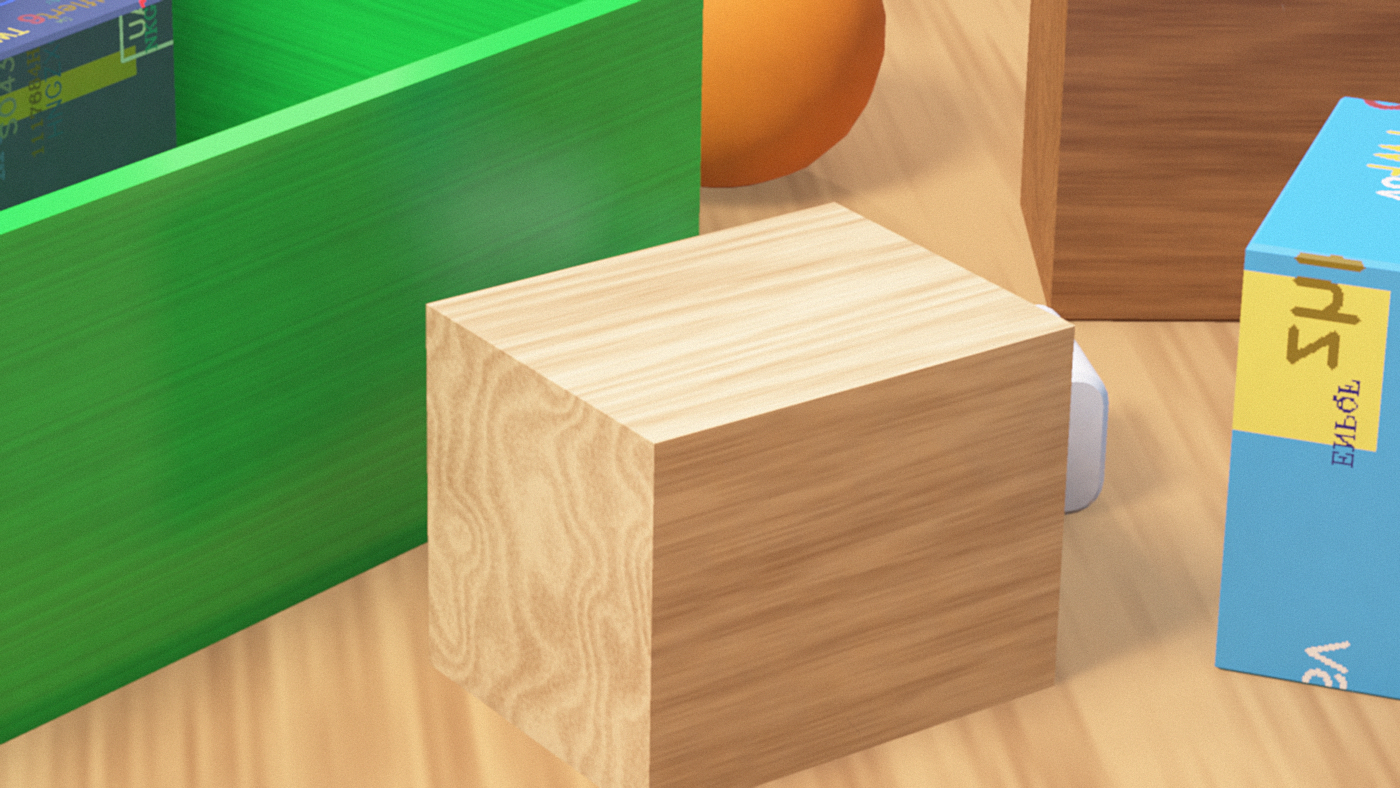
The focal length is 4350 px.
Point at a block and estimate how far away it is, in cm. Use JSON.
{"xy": [745, 500], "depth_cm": 57.7}
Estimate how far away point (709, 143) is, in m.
0.78
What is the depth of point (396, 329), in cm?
64.5
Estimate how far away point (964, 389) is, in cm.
59.4
